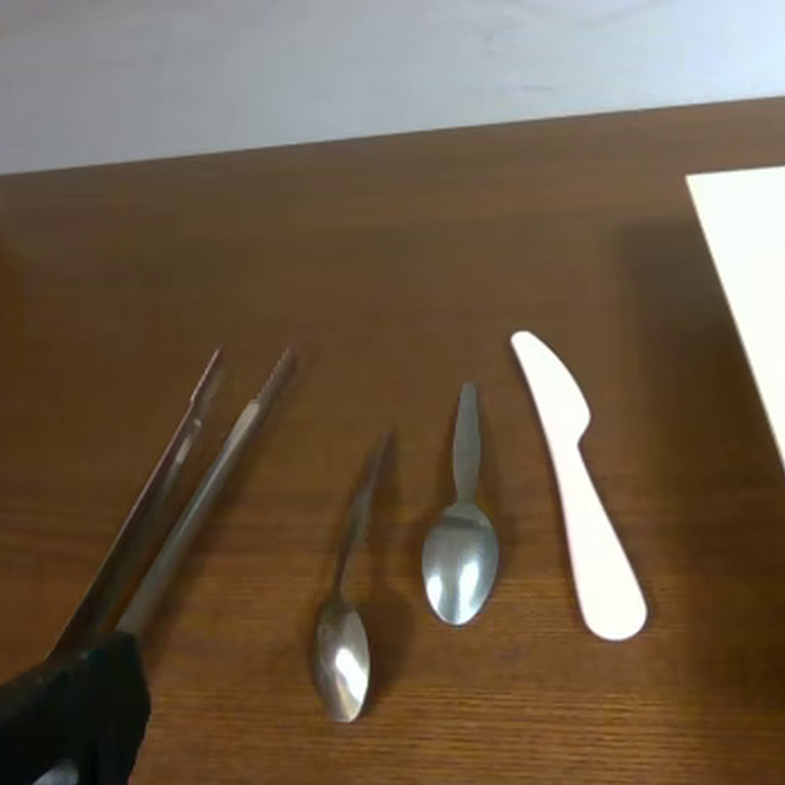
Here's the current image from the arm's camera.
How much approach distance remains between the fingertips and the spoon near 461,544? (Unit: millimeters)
The fingertips would come level with the spoon near 461,544 after a forward move of 152mm.

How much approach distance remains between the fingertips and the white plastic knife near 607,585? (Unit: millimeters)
The fingertips would come level with the white plastic knife near 607,585 after a forward move of 140mm.

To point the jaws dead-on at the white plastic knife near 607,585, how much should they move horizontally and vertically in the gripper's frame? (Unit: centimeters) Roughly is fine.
Aligning the claw with the white plastic knife near 607,585 in the gripper's own frame takes 4cm to the right and 10cm down.

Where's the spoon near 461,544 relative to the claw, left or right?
In the photo, the spoon near 461,544 is found to the left of the gripper.

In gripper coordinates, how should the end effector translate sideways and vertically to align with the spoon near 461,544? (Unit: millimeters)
To line the gripper up with the spoon near 461,544 in its own frame, it should move 13mm to the left and 93mm down.

